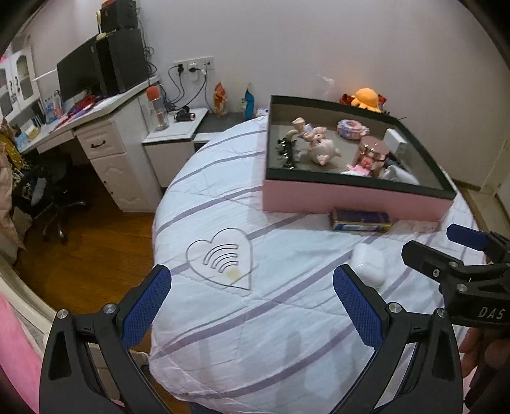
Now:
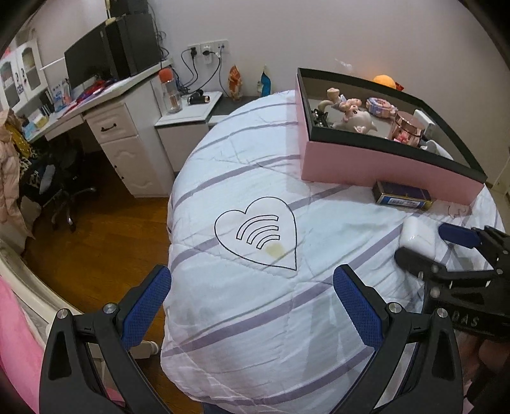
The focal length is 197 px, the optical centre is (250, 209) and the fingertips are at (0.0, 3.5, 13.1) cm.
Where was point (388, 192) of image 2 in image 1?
[341, 219]
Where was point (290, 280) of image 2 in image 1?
[244, 298]
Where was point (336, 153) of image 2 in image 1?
[290, 189]
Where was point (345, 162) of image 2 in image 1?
[300, 195]
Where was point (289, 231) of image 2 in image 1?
[246, 258]
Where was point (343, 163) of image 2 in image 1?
[298, 196]
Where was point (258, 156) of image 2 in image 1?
[226, 189]
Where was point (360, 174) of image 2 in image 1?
[317, 204]
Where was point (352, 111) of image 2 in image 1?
[316, 140]
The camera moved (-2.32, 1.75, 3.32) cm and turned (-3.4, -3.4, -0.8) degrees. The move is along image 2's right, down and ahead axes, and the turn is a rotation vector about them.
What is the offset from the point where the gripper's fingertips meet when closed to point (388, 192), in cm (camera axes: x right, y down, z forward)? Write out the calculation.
Match in image 1: (341, 219)
Lens distortion: too large to triangulate
Depth by eye: about 15.6 cm
Right of the camera: about 13.3 cm
Down from the camera: about -1.7 cm
From the fingertips = (right, down, depth) - fingertips = (13.3, -1.7, 15.6) - (0.0, 3.5, 13.1) = (13.3, -5.2, 2.5) cm
Between the fingers? no
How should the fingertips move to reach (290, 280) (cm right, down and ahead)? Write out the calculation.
Match in image 1: (244, 298)
Lens distortion: too large to triangulate
Depth by eye: about 12.5 cm
Right of the camera: about 2.7 cm
Down from the camera: about 4.8 cm
From the fingertips = (right, down, depth) - fingertips = (2.7, 4.8, 12.5) - (0.0, 3.5, 13.1) = (2.7, 1.3, -0.6) cm
Between the fingers? maybe
